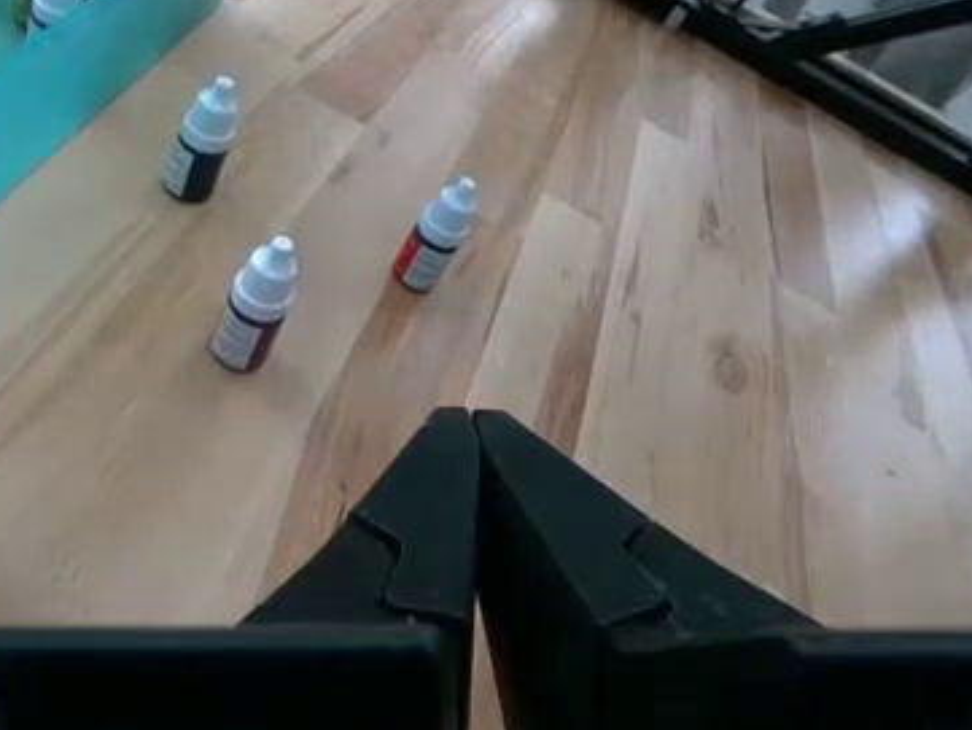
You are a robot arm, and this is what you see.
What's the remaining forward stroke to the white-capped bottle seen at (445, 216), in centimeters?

22.0 cm

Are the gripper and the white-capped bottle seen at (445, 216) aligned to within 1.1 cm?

no

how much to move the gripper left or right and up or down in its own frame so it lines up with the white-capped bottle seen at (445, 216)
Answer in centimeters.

right by 0.5 cm / down by 2.4 cm

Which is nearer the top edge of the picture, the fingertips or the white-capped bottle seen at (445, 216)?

the white-capped bottle seen at (445, 216)

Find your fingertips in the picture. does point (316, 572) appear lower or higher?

lower

